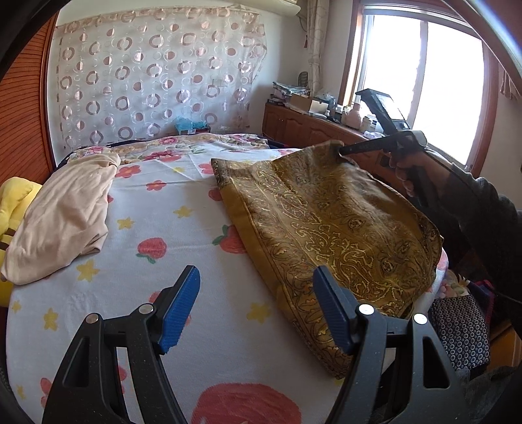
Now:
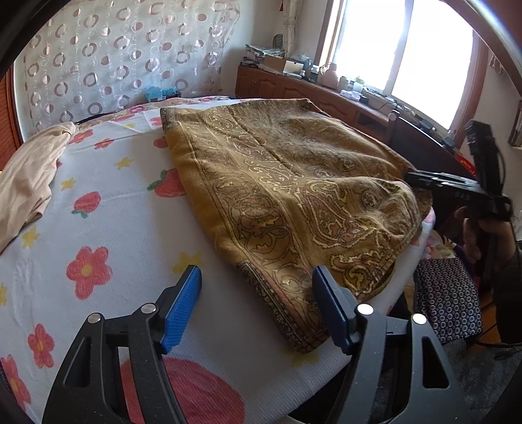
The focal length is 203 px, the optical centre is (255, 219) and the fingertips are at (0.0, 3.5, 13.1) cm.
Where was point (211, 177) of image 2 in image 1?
[268, 243]
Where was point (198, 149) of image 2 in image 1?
[254, 212]
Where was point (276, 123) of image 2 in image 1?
[314, 179]
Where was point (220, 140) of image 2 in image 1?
[270, 199]
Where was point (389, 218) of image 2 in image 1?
[402, 277]
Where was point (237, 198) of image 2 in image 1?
[291, 264]
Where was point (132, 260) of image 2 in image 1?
[209, 307]
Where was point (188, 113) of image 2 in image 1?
[239, 168]
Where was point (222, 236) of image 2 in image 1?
[280, 297]
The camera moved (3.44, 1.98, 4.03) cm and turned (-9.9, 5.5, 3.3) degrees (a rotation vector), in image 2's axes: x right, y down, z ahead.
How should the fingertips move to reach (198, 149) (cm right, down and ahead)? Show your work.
Match in image 1: (254, 212)
Lens distortion: too large to triangulate
Estimated depth ≈ 18.9 cm
Right of the camera ≈ -5.7 cm
Down from the camera ≈ -7.0 cm
Offset = (right, down, depth) − fingertips = (-5.7, -7.0, 18.9) − (0.0, 3.5, 13.1) = (-5.7, -10.5, 5.8) cm
Between the fingers? no
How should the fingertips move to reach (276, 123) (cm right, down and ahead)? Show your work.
Match in image 1: (314, 179)
Lens distortion: too large to triangulate
Estimated depth ≈ 28.7 cm
Right of the camera ≈ 3.3 cm
Down from the camera ≈ -14.8 cm
Offset = (right, down, depth) − fingertips = (3.3, -14.8, 28.7) − (0.0, 3.5, 13.1) = (3.3, -18.3, 15.6) cm
Between the fingers? no
